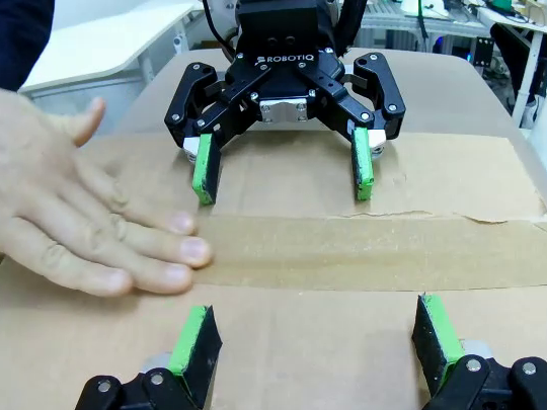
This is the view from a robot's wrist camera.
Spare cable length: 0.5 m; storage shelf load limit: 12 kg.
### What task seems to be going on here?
A person seems to be placing or smoothing a hand on the cardboard-covered work surface near the robot grippers.

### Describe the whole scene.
A black robotic gripper with green-edged fingertips faces the camera across a table covered in brown cardboard, while two more green-edged fingers reach in from the bottom of the view. A person's hand comes in from the left over the cardboard. White tables and assorted equipment are visible in the background.

### Which of the two, the point at <355, 185> or the tape at <388, 254>, is further from the camera? Tell me briefly.
The point at <355, 185>.

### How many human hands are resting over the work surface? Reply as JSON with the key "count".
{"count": 1}

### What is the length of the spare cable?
The spare cable is 0.5 m long.

